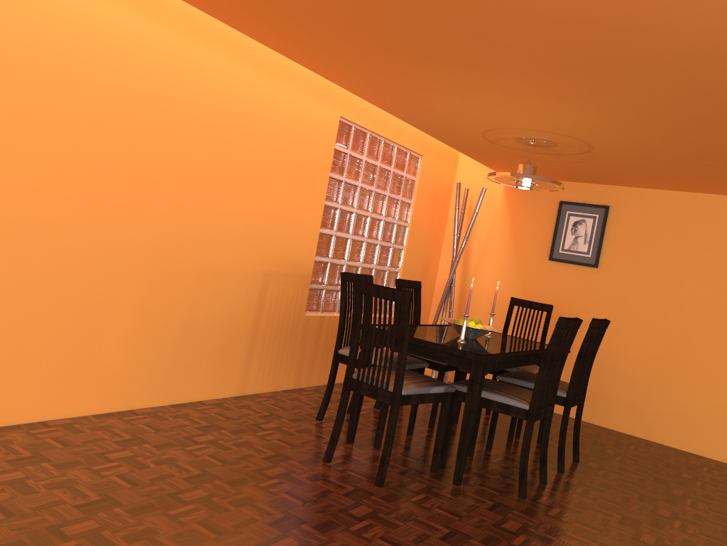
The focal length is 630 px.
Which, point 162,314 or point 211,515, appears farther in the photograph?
point 162,314

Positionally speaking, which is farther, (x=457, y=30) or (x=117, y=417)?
(x=117, y=417)

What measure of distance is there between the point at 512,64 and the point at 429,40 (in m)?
0.34

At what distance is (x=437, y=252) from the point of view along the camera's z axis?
5.23 metres

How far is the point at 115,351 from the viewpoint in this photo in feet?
9.28

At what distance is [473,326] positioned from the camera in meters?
3.21

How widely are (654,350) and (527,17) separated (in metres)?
3.13

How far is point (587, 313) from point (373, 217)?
172 centimetres

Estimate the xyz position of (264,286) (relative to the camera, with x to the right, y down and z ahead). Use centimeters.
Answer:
(-56, 8, 356)

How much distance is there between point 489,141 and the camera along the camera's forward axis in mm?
3824

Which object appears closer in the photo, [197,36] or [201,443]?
[201,443]

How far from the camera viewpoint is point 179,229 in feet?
9.88

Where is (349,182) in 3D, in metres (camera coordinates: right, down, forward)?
(-0.09, -0.59, 4.08)

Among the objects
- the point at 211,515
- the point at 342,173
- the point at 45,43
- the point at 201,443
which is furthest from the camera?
the point at 342,173

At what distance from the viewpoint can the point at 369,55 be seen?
8.41 feet

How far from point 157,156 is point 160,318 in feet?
2.49

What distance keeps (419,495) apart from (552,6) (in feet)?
6.03

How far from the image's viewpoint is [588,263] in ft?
15.1

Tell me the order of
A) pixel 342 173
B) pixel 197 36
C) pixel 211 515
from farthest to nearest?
pixel 342 173
pixel 197 36
pixel 211 515

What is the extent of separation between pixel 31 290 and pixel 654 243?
3.85 meters

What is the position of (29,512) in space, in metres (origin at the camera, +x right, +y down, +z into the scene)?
(-0.98, 0.70, 1.84)

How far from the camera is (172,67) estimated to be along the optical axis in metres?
2.83

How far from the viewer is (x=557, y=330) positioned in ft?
8.86
